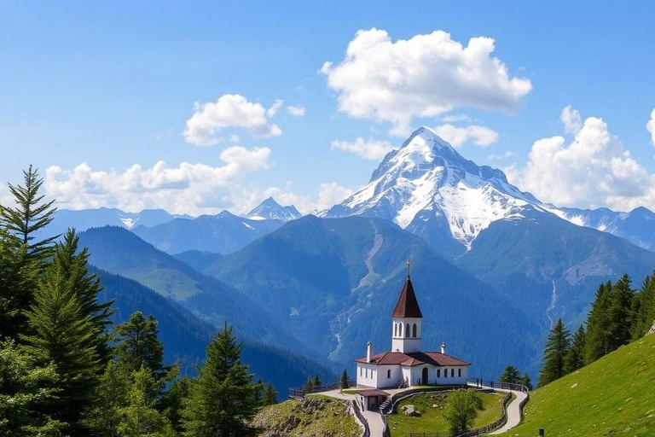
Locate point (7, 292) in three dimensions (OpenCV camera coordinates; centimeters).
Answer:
(-1938, 446, 4094)

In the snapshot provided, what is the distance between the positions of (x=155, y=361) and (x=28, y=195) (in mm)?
25045

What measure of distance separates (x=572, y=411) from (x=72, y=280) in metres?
38.5

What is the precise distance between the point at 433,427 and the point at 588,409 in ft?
94.7

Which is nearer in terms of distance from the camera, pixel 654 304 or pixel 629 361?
pixel 629 361

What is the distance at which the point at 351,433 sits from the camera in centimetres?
7694

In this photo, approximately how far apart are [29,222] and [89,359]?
1985cm

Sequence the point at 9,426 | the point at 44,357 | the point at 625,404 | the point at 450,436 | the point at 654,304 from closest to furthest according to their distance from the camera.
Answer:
the point at 9,426 < the point at 44,357 < the point at 625,404 < the point at 450,436 < the point at 654,304

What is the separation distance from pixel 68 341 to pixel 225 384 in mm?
18720

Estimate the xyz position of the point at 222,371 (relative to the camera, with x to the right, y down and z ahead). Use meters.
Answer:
(-8.38, 12.18, 53.81)

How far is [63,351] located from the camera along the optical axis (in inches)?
1373

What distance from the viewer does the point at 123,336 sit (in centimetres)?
6769

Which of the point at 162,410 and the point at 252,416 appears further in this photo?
the point at 162,410

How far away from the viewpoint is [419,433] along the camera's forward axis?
71250 mm

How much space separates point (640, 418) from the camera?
37.8 metres

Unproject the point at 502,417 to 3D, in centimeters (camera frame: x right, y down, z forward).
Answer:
(1733, 1969, 6688)

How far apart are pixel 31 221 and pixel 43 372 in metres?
24.4

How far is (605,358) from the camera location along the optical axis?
242ft

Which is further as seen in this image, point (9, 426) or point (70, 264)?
point (70, 264)

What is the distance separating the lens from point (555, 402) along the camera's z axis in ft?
208

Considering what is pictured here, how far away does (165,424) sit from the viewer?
56.2 metres

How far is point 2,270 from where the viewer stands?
4075 centimetres

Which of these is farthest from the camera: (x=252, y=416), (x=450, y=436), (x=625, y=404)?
(x=450, y=436)
